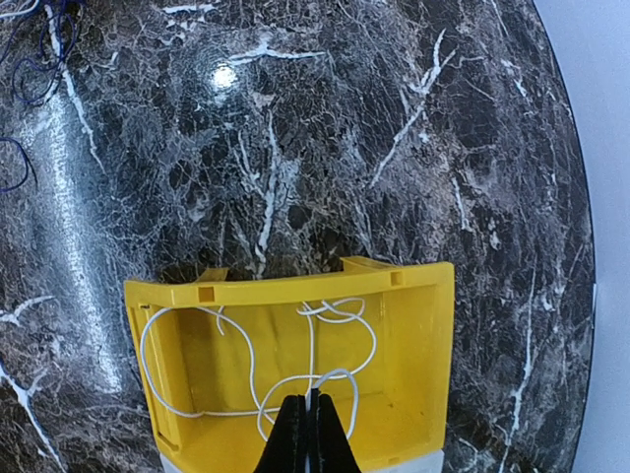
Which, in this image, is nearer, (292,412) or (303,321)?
(292,412)

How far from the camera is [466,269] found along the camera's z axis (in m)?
0.255

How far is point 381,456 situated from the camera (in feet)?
0.544

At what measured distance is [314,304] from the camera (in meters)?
0.228

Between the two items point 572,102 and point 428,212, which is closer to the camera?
point 428,212

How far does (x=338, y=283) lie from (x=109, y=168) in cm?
16.9

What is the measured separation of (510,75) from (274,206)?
0.264 m

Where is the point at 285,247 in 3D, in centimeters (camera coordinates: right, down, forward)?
(-1.3, 0.7, 22.5)

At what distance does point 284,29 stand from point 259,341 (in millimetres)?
227

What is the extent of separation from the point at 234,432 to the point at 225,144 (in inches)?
7.66

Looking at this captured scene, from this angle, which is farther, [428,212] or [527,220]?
[527,220]

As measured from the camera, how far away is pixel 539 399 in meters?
0.286

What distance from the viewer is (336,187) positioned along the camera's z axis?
9.07 inches

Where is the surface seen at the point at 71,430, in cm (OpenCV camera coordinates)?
(-18.7, 15.4, 19.4)

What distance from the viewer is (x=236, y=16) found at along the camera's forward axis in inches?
8.34

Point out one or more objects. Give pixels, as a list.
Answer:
- thin white cable [340,345]

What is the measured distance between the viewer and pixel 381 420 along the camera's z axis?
20.1 centimetres

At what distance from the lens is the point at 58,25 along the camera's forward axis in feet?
0.597
